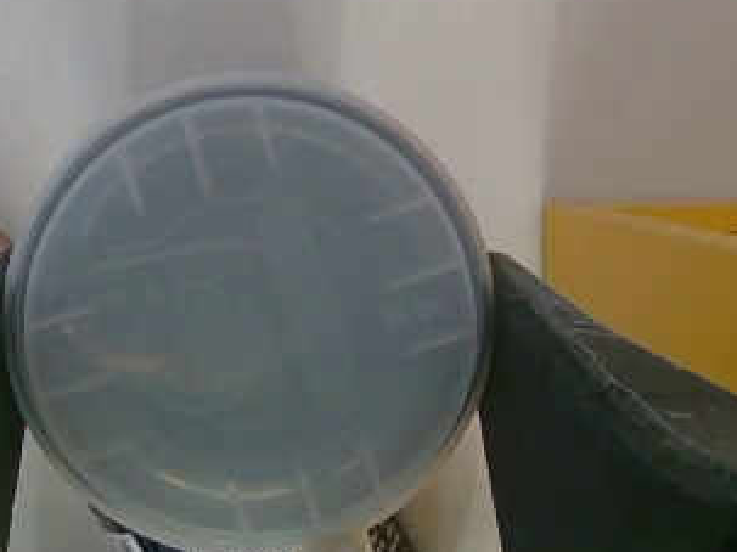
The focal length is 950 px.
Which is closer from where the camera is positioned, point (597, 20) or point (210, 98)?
point (210, 98)

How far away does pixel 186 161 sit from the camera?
0.395 ft

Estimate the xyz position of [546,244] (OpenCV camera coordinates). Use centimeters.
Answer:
(5.6, -1.1, 31.2)

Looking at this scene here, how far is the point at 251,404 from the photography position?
12.8 centimetres

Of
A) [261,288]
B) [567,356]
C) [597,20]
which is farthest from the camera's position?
[597,20]

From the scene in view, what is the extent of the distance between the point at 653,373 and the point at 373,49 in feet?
0.701

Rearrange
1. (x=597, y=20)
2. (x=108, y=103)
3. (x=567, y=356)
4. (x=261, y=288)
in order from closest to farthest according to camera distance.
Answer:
1. (x=567, y=356)
2. (x=261, y=288)
3. (x=108, y=103)
4. (x=597, y=20)

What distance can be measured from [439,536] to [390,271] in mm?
215

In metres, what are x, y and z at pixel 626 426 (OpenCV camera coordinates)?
(0.022, 0.013, 0.088)

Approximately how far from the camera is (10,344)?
0.121 meters

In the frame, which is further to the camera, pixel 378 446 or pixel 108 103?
pixel 108 103

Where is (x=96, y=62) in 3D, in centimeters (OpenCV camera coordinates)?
(-8.5, -6.6, 28.3)

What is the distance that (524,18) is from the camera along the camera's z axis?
0.995 feet

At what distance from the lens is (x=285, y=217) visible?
0.123 meters

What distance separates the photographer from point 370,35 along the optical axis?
0.971 ft

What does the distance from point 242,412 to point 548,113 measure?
20.8cm

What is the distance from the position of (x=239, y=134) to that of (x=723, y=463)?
0.232 feet

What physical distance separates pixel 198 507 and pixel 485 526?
212mm

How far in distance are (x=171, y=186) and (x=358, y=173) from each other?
24 mm

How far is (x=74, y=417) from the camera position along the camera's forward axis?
124 mm

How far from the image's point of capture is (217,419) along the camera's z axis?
0.420 ft

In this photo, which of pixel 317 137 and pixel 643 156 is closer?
pixel 317 137

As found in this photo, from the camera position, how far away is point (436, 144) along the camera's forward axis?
0.305 m
